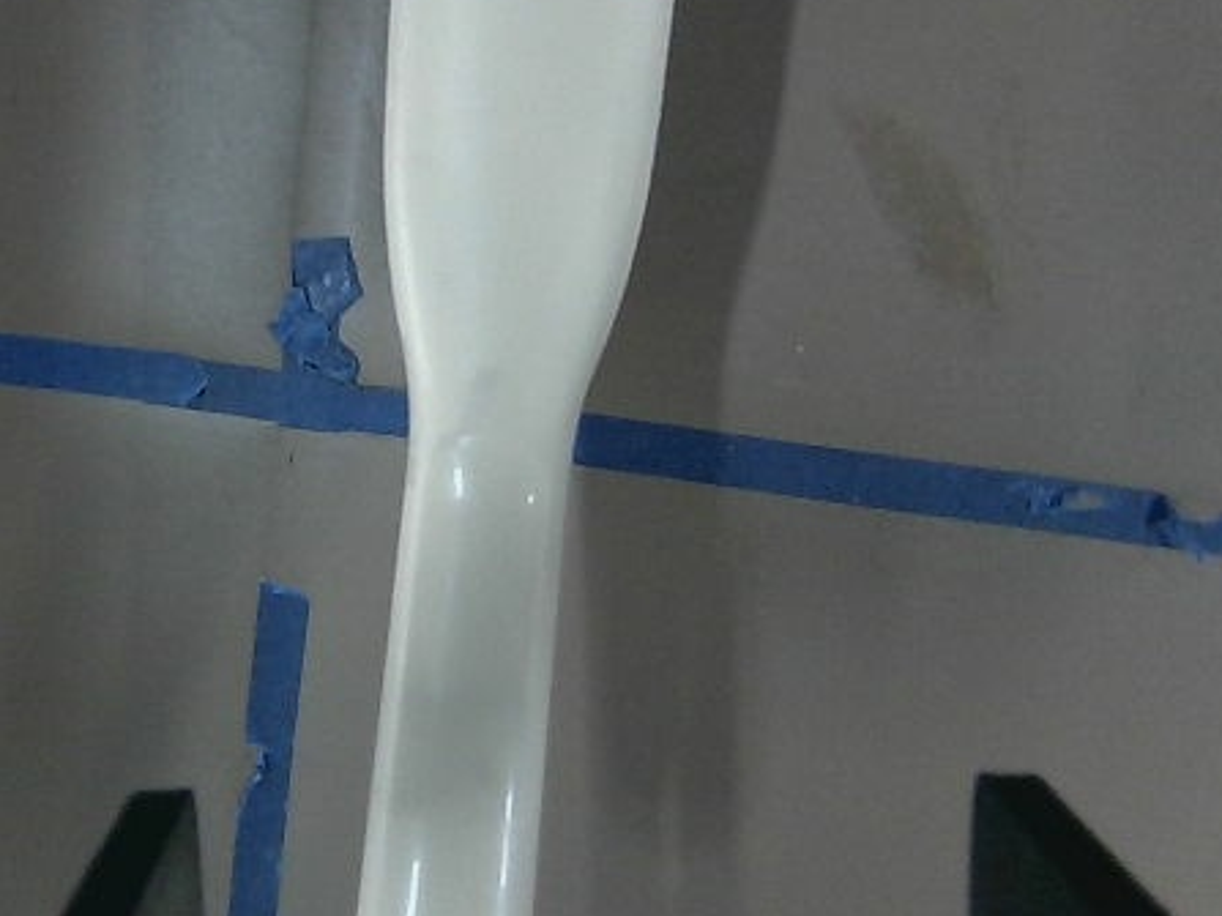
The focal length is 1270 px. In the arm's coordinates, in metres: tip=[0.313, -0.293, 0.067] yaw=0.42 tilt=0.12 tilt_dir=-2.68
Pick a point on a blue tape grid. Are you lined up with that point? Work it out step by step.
Blue tape grid: at (1026, 501)
Spot straight below the gripper: (593, 615)
Offset right in the picture: about 0.077 m
Offset up in the picture: about 0.023 m
Picture right, in the arm's axes = (cos(yaw), sin(yaw)) = (cos(0.42), sin(0.42)) = (0.913, 0.408)
Picture up, in the arm's axes = (-sin(yaw), cos(yaw)) = (-0.408, 0.913)
Move = offset right * picture right + offset up * picture up = 0.077 * (0.913, 0.408) + 0.023 * (-0.408, 0.913) = (0.061, 0.052) m
Goal = tip + move = (0.313, -0.293) + (0.061, 0.052) = (0.374, -0.241) m
Distance to move = sqrt(0.061^2 + 0.052^2) = 0.080 m
Lined up (within 0.02 m)? 0.080 >= 0.02, so no
